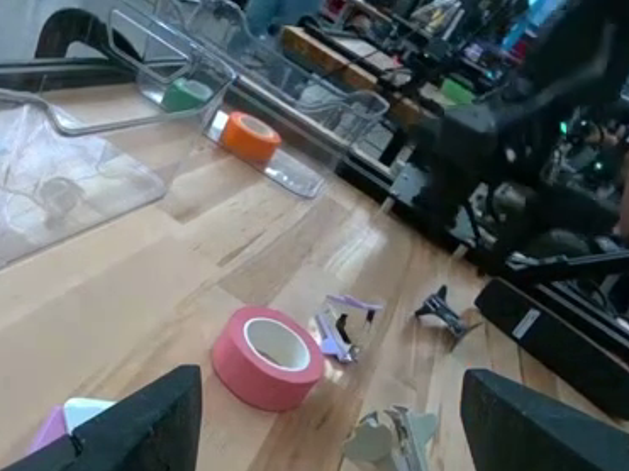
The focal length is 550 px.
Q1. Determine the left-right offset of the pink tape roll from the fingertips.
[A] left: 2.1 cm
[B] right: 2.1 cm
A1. A

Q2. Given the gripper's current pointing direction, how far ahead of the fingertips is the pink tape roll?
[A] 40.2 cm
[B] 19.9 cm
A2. B

